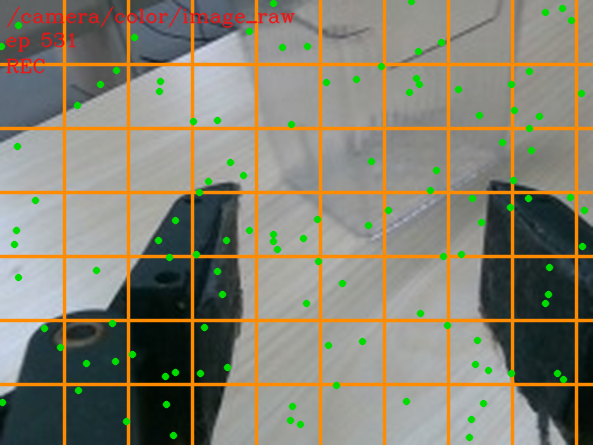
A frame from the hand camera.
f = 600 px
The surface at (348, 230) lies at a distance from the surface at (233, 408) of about 10.4 centimetres.
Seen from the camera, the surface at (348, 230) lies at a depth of 28.9 centimetres.
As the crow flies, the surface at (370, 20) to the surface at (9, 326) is 23.7 centimetres.
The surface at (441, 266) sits 26.2 centimetres from the camera.
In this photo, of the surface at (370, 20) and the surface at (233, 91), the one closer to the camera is the surface at (370, 20).
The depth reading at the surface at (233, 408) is 22.4 centimetres.
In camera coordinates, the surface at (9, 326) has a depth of 27.9 centimetres.
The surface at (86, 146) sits 40.1 centimetres from the camera.
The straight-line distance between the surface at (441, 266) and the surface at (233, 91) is 23.0 centimetres.
